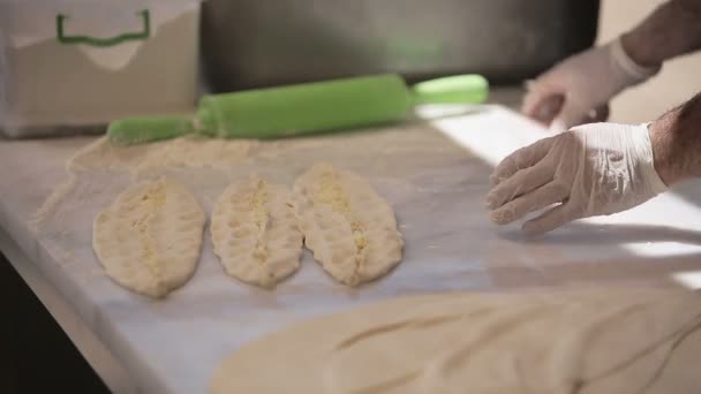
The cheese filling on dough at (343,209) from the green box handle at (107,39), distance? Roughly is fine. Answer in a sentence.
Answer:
The distance separating the cheese filling on dough at (343,209) and the green box handle at (107,39) is roughly 0.4 m.
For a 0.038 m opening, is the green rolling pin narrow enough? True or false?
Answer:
False
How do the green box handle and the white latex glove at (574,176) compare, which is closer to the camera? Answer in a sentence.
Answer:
When the green box handle and the white latex glove at (574,176) are compared by distance to the camera, the closer is the white latex glove.
